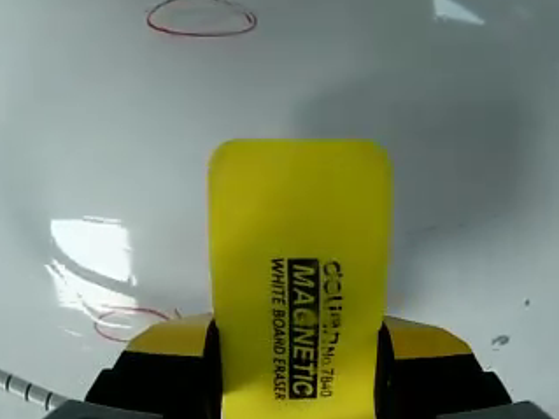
Which one is more in the foreground, the spot at pixel (240, 346) or the spot at pixel (409, 6)? Answer in a sentence.
From the camera's viewpoint, the closer of the spot at pixel (240, 346) and the spot at pixel (409, 6) is the spot at pixel (240, 346).
distance camera the spot at pixel (253, 44)
Use inches. Roughly is fine. Answer in a sentence.
Seen from the camera, the spot at pixel (253, 44) lies at a depth of 6 inches.
Is the spot at pixel (254, 97) more in the foreground than the spot at pixel (382, 188)?
nope
depth of the spot at pixel (18, 298)
Use inches. Roughly is fine. Answer in a sentence.
The spot at pixel (18, 298) appears at a camera distance of 7 inches.
Please tell me the depth of the spot at pixel (170, 118) as seen from the camera. Use inches. Roughly is fine. Answer in a sentence.
Along the camera's viewing axis, the spot at pixel (170, 118) is 7 inches out.
Between the spot at pixel (253, 44) and the spot at pixel (18, 298), how far is it? Use inches. Roughly is fine. Answer in a sentence.
Going straight from the spot at pixel (18, 298) to the spot at pixel (253, 44) covers 8 inches.
